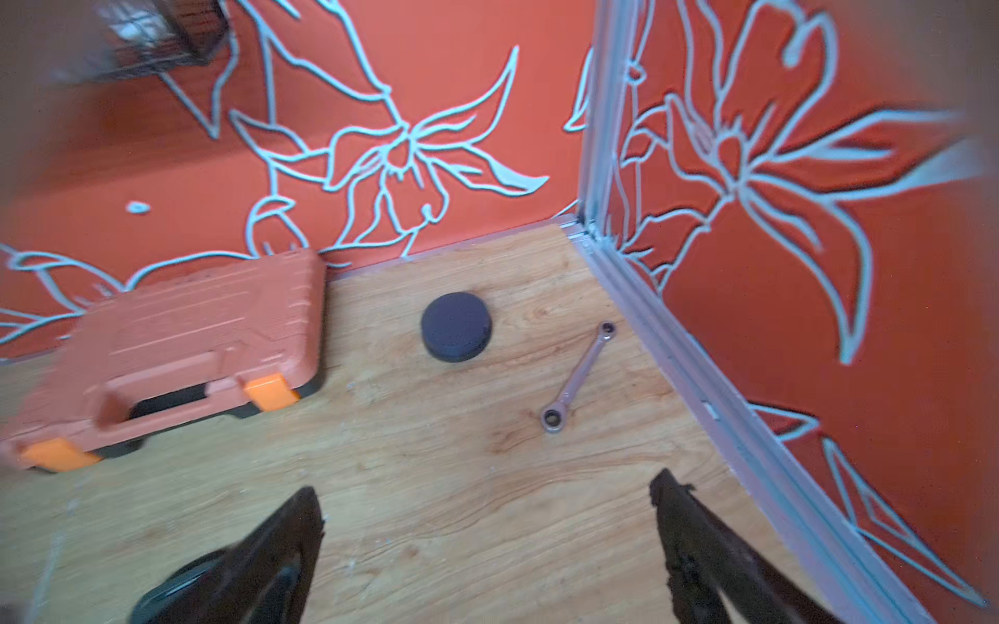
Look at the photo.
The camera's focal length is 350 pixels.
To grasp the dark round disc located at (456, 323), the gripper must open about 7.8 centimeters.
